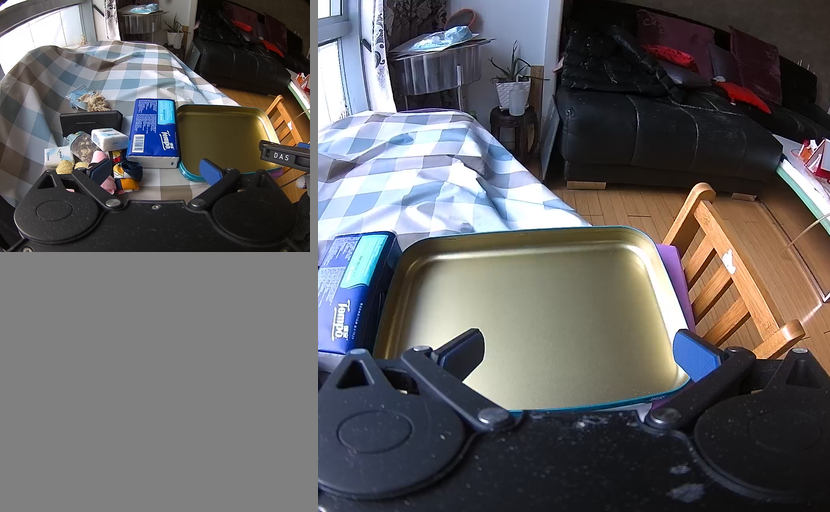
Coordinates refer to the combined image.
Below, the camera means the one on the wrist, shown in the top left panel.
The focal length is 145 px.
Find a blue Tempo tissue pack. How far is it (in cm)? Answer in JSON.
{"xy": [155, 131], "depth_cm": 27.8}
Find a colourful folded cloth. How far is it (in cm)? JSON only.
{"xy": [125, 176], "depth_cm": 24.0}
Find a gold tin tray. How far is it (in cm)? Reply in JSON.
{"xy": [228, 135], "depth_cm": 34.5}
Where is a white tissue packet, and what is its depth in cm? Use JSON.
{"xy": [109, 139], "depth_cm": 24.4}
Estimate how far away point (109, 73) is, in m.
0.515
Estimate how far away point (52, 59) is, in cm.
39.7
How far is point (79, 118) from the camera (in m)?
0.313
